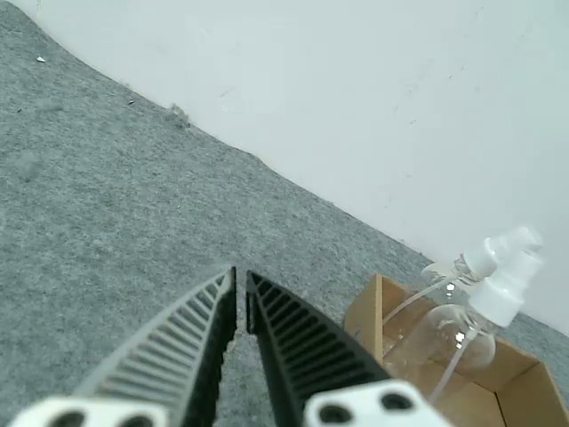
Ranking pixel (x=471, y=114) and pixel (x=539, y=20) by distance from the camera, which comes out farther?
Pixel (x=471, y=114)

How much distance separates the camera from the wall located at (x=356, y=107)?
401 mm

For pixel (x=372, y=200) and pixel (x=404, y=22), whose distance to the camera is larger?
Pixel (x=372, y=200)

